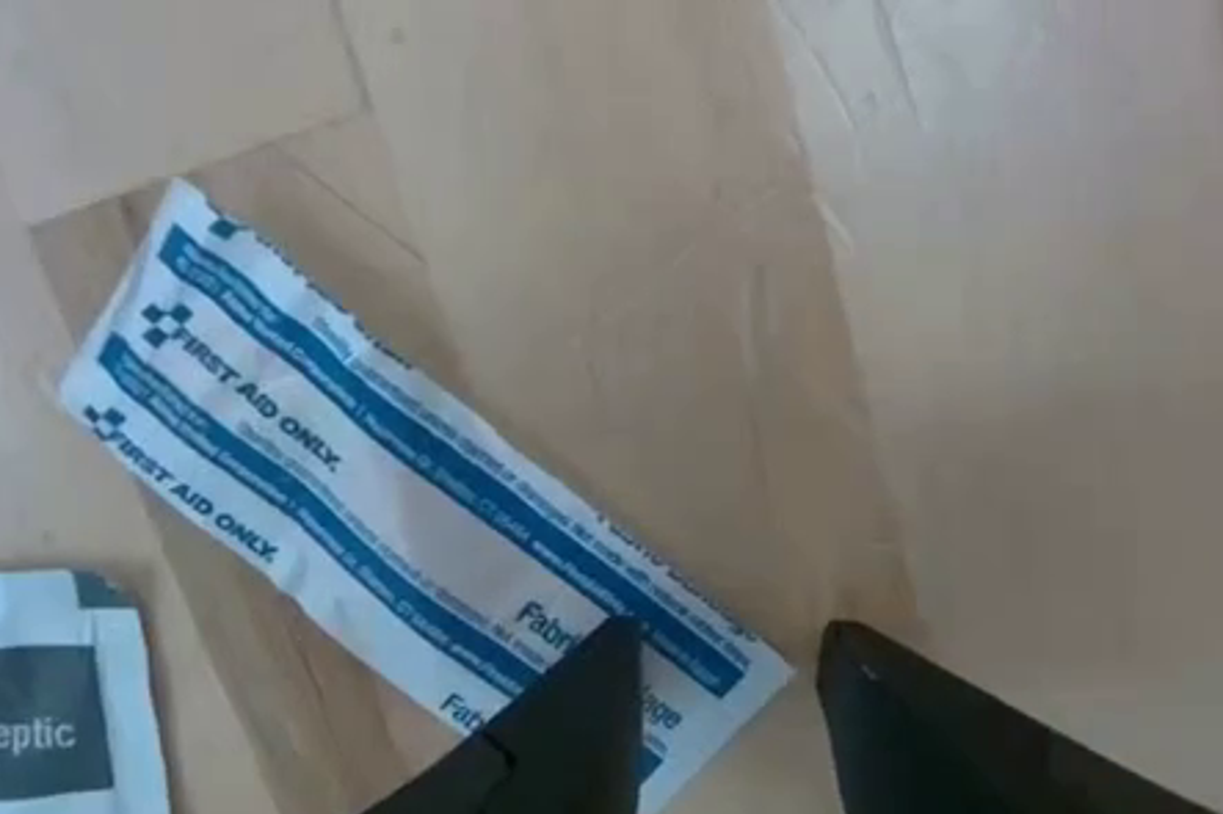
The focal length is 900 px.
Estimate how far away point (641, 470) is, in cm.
9.9
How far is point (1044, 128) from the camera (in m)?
0.09
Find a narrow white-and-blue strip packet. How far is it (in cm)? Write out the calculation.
Pixel: (451, 564)
Endpoints: (117, 291), (701, 763)
Span in the image = sqrt((701 - 117)^2 + (763 - 291)^2) = 751 px
Actual span ≈ 8.5 cm
Distance from the camera = focal length * actual span / span in the image = 900 * 8.5 / 751 = 10.2 cm
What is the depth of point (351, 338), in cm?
9.7
